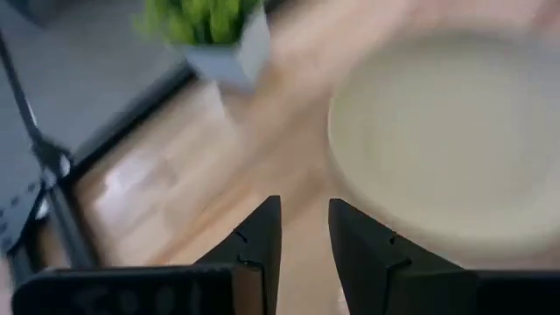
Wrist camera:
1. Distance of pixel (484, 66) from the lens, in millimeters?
Approximately 253 mm.
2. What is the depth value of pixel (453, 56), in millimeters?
It's about 264 mm away.
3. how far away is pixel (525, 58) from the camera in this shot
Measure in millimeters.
244 mm, roughly.
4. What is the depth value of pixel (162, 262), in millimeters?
Around 256 mm.
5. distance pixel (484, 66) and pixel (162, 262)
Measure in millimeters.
Just about 341 mm.
